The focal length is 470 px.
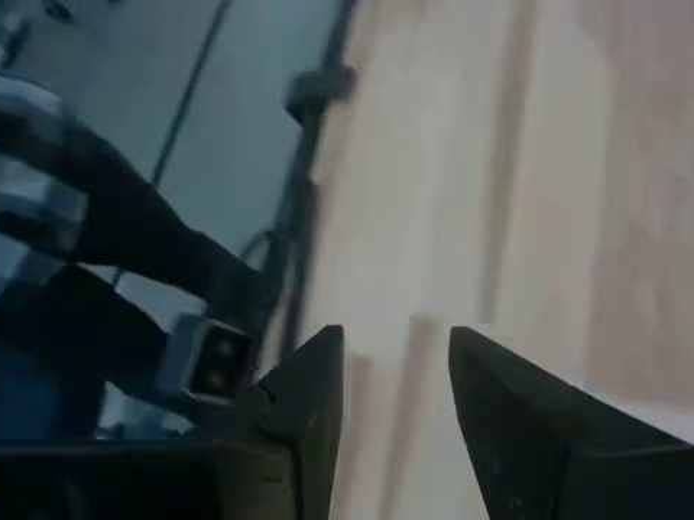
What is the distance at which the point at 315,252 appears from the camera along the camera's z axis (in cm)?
30.9

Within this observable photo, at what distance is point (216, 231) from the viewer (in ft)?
5.43

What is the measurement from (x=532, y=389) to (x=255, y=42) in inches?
84.69

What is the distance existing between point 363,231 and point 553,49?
0.16 m

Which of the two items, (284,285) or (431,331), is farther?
(284,285)

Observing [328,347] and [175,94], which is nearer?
[328,347]

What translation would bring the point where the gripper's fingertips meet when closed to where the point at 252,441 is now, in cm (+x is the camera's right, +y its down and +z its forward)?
(-2.3, 0.2, -5.3)

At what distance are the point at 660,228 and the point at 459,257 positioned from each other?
0.312 feet

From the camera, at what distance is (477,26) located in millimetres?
311

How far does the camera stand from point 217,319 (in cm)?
27.2

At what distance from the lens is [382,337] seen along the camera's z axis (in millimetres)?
264

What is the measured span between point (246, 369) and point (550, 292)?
179 mm

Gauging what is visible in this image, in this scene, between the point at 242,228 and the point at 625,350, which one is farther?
the point at 242,228

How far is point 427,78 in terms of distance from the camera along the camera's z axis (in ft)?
1.04

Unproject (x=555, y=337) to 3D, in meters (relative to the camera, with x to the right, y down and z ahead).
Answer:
(0.099, 0.037, 0.220)

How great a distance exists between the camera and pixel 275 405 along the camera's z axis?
0.219 feet

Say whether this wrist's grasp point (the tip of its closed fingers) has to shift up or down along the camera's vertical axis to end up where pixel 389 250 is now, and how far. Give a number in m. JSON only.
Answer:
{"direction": "up", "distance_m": 0.025}

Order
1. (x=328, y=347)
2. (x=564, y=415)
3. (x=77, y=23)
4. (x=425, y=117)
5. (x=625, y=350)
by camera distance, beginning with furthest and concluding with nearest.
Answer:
(x=77, y=23), (x=425, y=117), (x=625, y=350), (x=328, y=347), (x=564, y=415)

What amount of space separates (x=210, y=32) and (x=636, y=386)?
2.40 meters

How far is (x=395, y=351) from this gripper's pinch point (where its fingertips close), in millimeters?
152

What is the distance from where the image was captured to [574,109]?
0.840ft

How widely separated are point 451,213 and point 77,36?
11.662ft

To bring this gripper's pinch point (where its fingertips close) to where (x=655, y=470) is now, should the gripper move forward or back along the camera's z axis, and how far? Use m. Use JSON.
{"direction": "back", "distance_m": 0.066}

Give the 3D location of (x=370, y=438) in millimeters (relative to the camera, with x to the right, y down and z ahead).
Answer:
(13, 94, 247)

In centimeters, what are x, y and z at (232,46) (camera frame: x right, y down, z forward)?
(-50.0, -92.8, 204.9)

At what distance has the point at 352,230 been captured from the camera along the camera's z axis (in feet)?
0.99

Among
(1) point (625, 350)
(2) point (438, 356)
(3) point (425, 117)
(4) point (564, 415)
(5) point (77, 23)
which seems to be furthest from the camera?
(5) point (77, 23)
